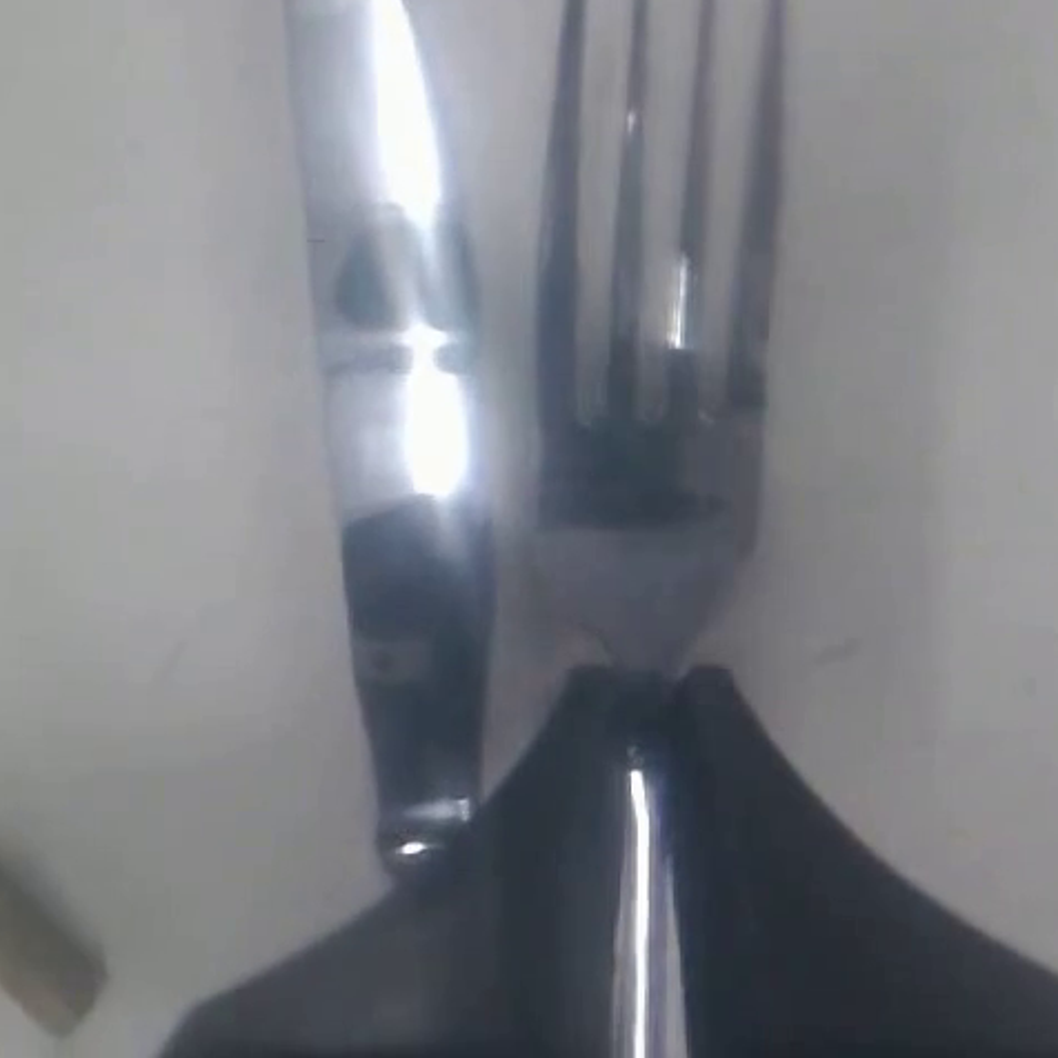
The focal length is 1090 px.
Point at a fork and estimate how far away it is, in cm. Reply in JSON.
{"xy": [650, 472], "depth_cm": 12.2}
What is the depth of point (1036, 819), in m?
0.135
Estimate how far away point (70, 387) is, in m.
0.117
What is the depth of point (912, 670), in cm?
13.1
